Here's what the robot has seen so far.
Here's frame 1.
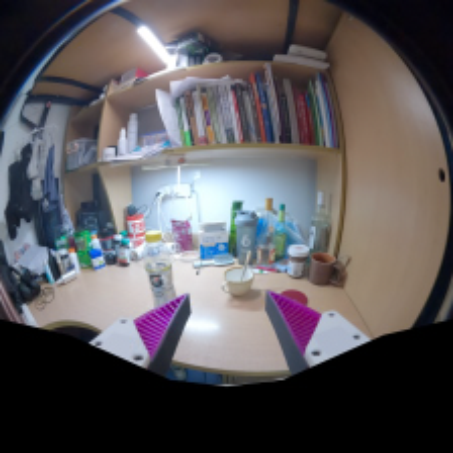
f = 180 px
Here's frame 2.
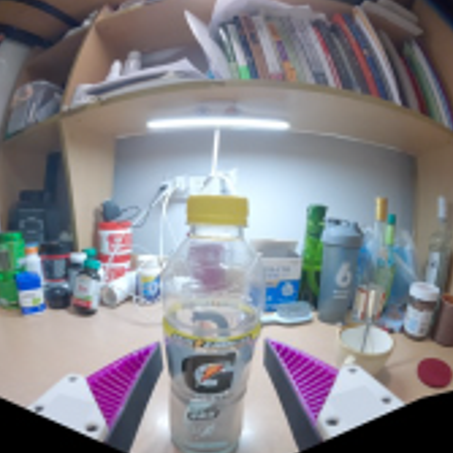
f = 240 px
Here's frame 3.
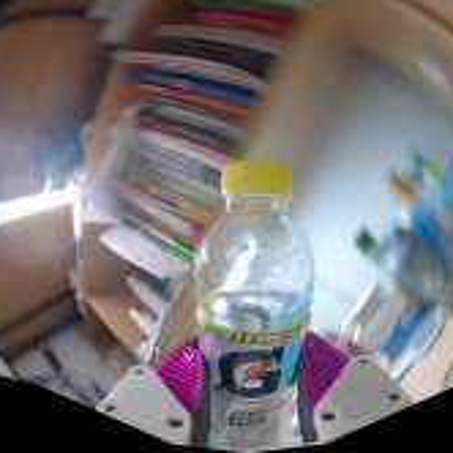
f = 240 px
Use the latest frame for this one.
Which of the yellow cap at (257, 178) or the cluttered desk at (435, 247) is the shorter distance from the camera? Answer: Going with the yellow cap.
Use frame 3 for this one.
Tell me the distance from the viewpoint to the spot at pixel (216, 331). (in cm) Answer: 9.4 cm or so.
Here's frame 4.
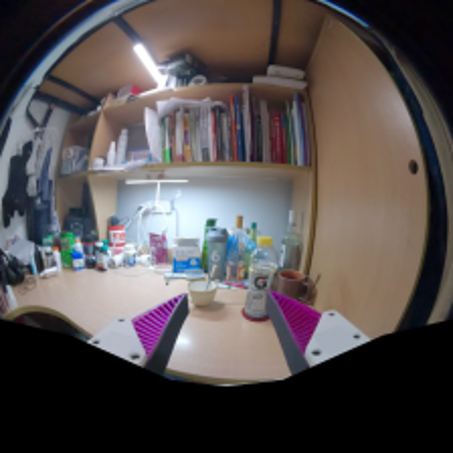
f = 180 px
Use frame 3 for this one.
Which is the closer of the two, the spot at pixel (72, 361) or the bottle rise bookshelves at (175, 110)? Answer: The bottle rise bookshelves at (175, 110), by the look of it.
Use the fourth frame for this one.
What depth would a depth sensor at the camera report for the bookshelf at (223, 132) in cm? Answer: I'd say 63.4 cm.
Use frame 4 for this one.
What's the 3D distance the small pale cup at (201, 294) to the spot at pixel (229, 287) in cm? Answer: The distance is about 20.5 cm.
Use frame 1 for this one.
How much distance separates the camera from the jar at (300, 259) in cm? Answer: Roughly 59.0 cm.
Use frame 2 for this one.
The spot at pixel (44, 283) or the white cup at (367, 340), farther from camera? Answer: Looks like the spot at pixel (44, 283).
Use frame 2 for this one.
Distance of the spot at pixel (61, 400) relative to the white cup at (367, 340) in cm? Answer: They're about 38.5 cm apart.
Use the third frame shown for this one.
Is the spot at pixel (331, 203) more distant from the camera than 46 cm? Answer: Yes
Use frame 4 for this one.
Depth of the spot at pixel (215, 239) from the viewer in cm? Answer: I'd say 70.3 cm.
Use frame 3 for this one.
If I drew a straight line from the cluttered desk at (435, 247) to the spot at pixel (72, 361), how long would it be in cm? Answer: I get 134.1 cm.
